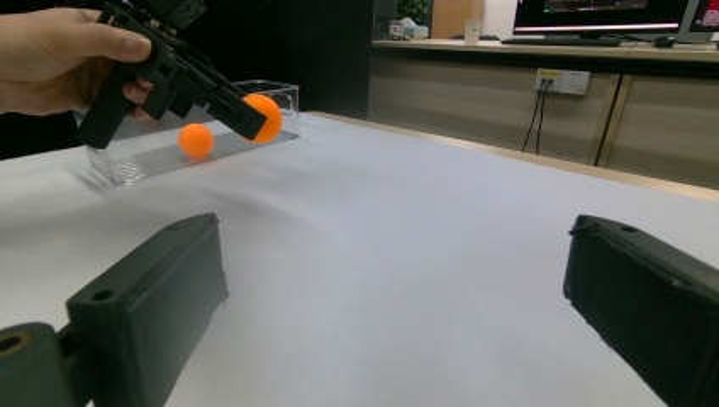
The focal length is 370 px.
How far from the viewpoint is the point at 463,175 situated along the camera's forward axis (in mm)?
405

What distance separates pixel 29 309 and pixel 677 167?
1.655m

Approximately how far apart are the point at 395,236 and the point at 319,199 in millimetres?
95

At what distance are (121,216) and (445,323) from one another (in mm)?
290

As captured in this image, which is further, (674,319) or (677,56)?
(677,56)

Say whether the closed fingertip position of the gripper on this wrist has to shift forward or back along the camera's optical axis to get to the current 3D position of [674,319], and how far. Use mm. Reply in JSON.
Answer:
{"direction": "back", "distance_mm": 46}

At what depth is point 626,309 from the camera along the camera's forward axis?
0.250 feet

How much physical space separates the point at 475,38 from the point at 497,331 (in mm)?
1710

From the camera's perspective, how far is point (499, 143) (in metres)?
1.604

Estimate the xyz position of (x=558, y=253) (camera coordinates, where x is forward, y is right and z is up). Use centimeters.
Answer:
(26.8, 14.6, -3.7)

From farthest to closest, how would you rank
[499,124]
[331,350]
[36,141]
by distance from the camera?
[499,124]
[36,141]
[331,350]

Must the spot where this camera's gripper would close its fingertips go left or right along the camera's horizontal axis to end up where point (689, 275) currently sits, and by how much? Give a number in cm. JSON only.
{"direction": "right", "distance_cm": 5.1}

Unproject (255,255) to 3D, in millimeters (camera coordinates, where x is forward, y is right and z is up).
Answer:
(270, -76, -38)

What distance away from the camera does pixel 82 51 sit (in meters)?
0.246

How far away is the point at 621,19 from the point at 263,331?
6.372 ft

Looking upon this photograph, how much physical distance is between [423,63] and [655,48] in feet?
2.835

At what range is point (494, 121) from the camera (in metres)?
1.589

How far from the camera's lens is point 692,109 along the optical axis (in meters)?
1.178

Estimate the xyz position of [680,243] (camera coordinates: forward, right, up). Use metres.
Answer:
(0.278, 0.245, -0.031)

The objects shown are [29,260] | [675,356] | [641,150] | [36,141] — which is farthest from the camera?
[641,150]

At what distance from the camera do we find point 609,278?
81mm

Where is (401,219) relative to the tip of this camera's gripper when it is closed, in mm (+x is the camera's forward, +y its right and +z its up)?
(205, 27, -8)

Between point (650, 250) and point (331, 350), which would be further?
point (331, 350)

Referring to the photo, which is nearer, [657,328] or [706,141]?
[657,328]

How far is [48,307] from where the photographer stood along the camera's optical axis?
22.1 cm

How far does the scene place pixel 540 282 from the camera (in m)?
0.239

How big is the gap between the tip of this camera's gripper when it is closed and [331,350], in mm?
108
